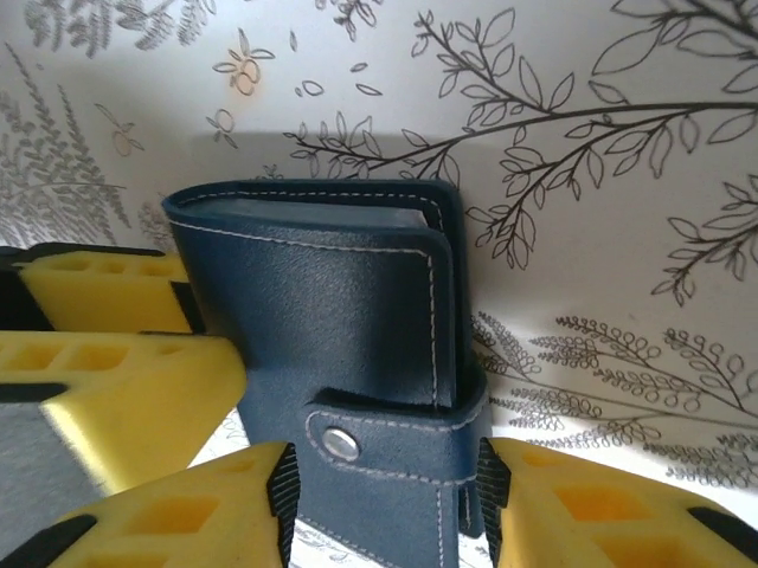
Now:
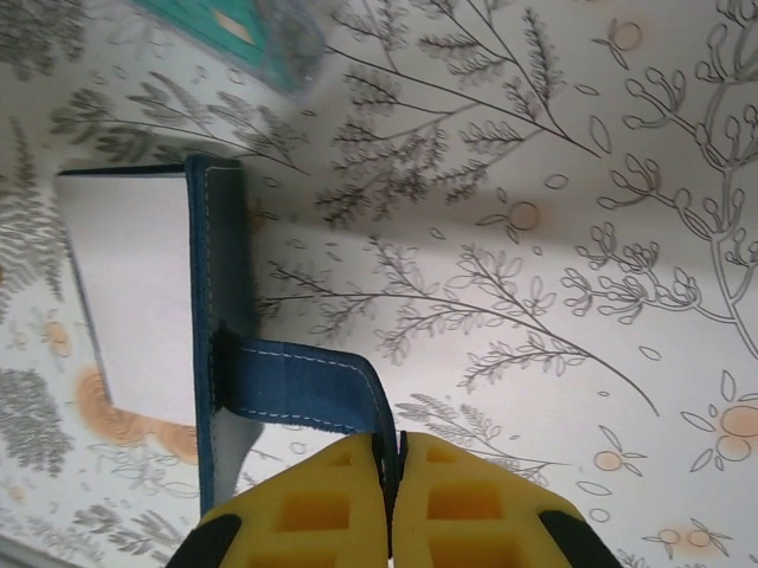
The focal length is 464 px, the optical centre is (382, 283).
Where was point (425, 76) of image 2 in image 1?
out of view
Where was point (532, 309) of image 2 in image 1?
out of view
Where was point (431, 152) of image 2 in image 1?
out of view
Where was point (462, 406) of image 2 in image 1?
[668, 333]
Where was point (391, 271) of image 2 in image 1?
[471, 82]
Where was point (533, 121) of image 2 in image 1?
out of view
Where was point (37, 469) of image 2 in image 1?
hidden
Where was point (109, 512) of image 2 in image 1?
hidden
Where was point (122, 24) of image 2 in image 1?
out of view
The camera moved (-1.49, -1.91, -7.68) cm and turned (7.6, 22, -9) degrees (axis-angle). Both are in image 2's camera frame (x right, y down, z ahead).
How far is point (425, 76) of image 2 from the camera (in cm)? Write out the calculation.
Same point in image 1: out of view, so can't triangulate
Depth by eye ≈ 14.0 cm
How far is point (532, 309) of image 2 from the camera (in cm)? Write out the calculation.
Same point in image 1: out of view, so can't triangulate
Depth by eye ≈ 15.1 cm
